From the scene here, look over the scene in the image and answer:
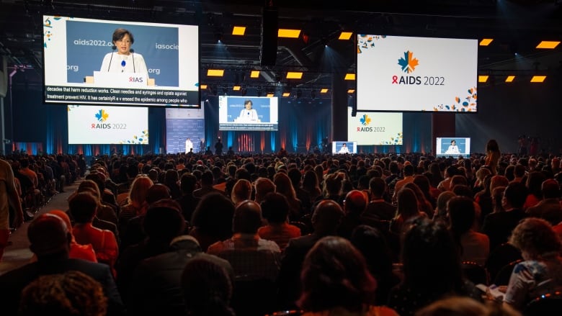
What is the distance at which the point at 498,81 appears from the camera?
93.1ft

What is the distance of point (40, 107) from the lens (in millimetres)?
30312

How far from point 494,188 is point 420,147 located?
31.9 m

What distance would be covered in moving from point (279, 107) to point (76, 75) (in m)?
28.4

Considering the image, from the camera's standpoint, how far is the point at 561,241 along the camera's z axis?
300cm

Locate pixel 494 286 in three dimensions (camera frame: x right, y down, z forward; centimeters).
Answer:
(121, 72, 274)

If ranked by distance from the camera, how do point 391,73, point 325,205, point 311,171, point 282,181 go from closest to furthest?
point 325,205
point 282,181
point 311,171
point 391,73

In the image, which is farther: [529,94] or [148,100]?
[529,94]

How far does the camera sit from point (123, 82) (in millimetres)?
11430

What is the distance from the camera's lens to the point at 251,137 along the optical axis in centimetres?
3859

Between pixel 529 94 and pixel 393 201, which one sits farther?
pixel 529 94

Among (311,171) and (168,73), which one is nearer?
(311,171)

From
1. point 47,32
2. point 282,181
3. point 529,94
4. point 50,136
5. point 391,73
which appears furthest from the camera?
point 50,136

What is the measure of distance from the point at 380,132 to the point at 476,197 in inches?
1019

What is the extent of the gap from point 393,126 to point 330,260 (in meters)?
31.3

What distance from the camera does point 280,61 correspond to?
27.8 metres

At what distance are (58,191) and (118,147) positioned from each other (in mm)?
14313

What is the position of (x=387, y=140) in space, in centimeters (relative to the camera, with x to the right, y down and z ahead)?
(702, -114, 3198)

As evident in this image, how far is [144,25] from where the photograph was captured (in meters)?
11.6

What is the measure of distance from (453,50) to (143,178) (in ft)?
35.2

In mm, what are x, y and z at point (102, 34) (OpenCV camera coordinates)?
(-4189, -2911, 11375)

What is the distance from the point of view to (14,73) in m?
29.1

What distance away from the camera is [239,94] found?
1282 inches
